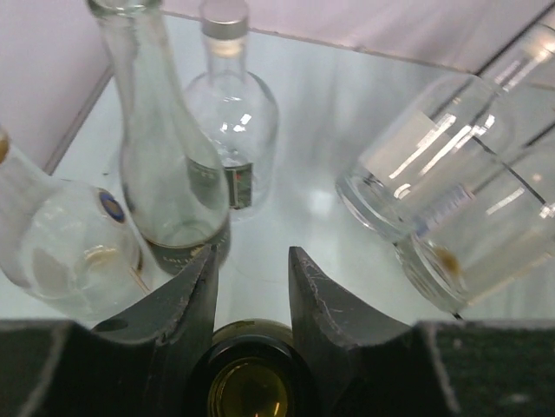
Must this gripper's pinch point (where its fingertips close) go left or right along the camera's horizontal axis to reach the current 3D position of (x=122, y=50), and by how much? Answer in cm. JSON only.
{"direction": "left", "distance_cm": 6.3}

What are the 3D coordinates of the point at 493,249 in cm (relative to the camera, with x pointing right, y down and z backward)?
(19.2, 3.7, -33.8)

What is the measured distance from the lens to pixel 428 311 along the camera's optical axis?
400mm

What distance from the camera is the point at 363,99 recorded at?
0.548m

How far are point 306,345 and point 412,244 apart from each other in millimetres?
309

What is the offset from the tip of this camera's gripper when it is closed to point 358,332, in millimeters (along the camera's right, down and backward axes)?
(24, 5, 79)

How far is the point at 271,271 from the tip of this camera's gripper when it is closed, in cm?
26.1

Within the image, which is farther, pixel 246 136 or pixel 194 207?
pixel 246 136

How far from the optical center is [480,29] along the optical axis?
0.562m

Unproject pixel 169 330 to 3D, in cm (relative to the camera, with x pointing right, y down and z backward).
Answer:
(-2.0, 2.3, -6.9)

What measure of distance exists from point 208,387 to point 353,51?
0.603m

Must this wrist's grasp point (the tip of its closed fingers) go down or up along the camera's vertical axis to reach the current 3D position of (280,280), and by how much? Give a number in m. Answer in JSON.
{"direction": "down", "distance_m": 0.059}

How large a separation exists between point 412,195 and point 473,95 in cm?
10.3

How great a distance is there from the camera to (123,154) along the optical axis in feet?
0.808

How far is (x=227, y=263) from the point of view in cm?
40.5

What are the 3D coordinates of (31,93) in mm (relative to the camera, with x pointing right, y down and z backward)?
(-301, -140, -438)

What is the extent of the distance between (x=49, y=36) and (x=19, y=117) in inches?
4.37

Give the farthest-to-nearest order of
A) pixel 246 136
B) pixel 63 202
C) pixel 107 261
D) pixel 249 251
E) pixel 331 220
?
pixel 331 220, pixel 249 251, pixel 246 136, pixel 107 261, pixel 63 202

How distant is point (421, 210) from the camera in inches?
14.64

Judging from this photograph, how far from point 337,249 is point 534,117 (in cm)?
38.4

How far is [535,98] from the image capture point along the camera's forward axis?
583 mm

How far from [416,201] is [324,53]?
1.082 ft

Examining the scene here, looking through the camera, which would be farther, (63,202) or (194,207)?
(194,207)

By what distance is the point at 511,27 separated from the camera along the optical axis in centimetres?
55.0

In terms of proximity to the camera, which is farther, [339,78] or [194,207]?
[339,78]

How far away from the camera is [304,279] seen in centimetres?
10.5

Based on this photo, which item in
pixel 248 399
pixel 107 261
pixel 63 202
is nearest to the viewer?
pixel 248 399
